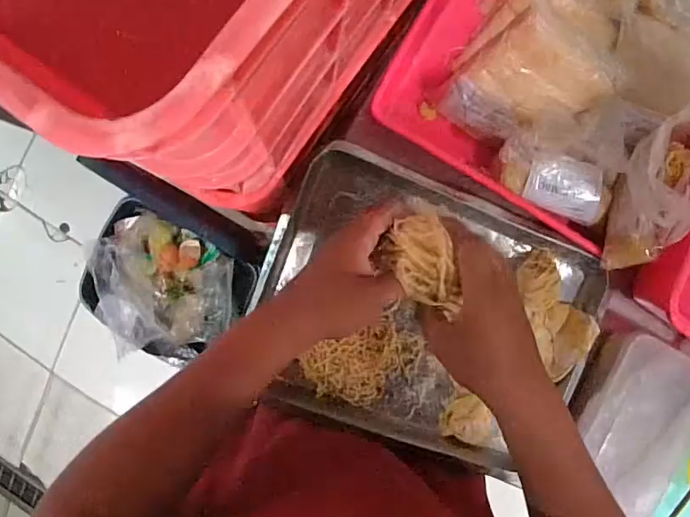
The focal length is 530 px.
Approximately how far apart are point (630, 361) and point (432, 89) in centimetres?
39.7

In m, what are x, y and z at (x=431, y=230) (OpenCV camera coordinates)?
(0.067, -0.022, 0.407)

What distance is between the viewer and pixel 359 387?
1.884ft

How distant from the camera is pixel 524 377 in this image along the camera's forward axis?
1.231 feet

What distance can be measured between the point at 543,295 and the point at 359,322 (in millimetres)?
244

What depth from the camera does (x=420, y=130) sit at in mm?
580

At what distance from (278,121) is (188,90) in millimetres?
218

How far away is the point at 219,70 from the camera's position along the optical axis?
0.624 feet

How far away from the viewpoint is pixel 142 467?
0.348 meters

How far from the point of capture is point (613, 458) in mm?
545

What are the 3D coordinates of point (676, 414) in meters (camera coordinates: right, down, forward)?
(0.409, 0.193, 0.540)

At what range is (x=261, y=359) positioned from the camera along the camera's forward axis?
1.322 feet

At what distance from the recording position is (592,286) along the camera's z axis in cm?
58.9

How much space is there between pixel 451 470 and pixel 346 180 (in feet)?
1.134

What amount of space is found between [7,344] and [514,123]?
155.4 centimetres

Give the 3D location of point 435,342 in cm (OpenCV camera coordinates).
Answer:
(7.1, 6.7, 40.9)

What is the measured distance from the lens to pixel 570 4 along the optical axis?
0.420m

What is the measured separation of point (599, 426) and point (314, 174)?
1.424 feet
